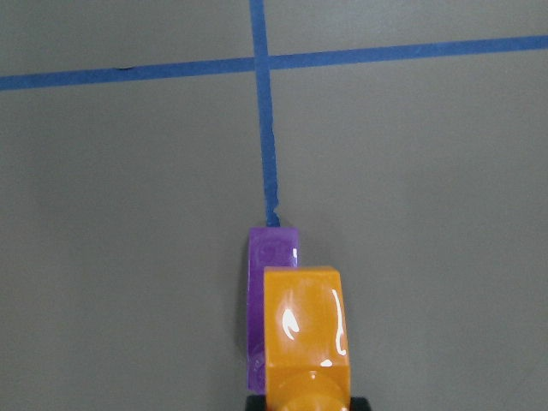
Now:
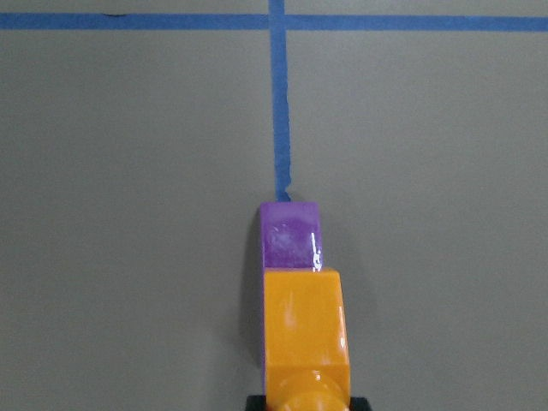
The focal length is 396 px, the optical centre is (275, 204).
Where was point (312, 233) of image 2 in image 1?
[293, 250]
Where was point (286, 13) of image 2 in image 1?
[269, 54]
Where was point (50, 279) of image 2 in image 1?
[84, 292]
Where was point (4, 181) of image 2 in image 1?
[44, 213]
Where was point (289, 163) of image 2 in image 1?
[277, 187]
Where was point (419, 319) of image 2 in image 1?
[395, 319]
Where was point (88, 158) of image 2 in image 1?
[109, 192]
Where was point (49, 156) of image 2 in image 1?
[77, 191]
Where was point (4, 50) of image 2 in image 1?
[37, 104]
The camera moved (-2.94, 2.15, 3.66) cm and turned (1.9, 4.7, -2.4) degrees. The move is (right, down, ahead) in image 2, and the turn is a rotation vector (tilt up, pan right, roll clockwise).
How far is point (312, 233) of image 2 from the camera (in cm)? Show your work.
Same point in image 1: (293, 250)
Lens distortion: small
Corrected for the turn = (293, 250) rotated by (-1.9, -4.7, 2.4) degrees = (258, 263)
Shift in x = 258 − 312 = -54 px
Pixels from centre = 258 − 275 = -17 px
Depth = (focal length × move right − pixels from centre × move ahead) / shift = (396 × (-2.94) − (-17) × 3.66) / (-54) = (-1164.24 − (-62.22)) / (-54) = -1102.02 / (-54) = 20.4 cm
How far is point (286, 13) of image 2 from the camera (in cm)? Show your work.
Same point in image 1: (269, 54)
Lens distortion: small
Corrected for the turn = (269, 54) rotated by (-1.9, -4.7, 2.4) degrees = (243, 67)
Shift in y = 67 − 13 = 54 px
Pixels from centre = 67 − 204 = -137 px
Depth = (focal length × move down − pixels from centre × move ahead) / shift = (396 × 2.15 − (-137) × 3.66) / 54 = (851.4 − (-501.42)) / 54 = 1352.82 / 54 = 25.1 cm
